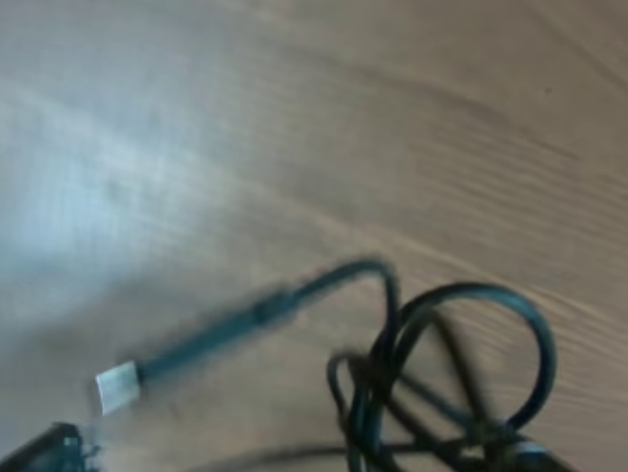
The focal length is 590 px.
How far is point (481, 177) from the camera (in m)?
0.436
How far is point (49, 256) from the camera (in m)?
0.291
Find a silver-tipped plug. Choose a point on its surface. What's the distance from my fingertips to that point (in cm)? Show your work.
Where the fingertips would meet: pixel (289, 458), depth ~ 9.5 cm
Silver-tipped plug: pixel (117, 388), depth ~ 30.9 cm
Ahead = object depth - fingertip depth = 30.9 - 9.5 = 21.4 cm
Right of the fingertips ~ -9.3 cm
Down from the fingertips ~ 3.9 cm
Total distance = sqrt(ahead**2 + right**2 + down**2) = sqrt(21.4**2 + (-9.3)**2 + 3.9**2) = 23.7 cm
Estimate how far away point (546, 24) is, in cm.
46.7
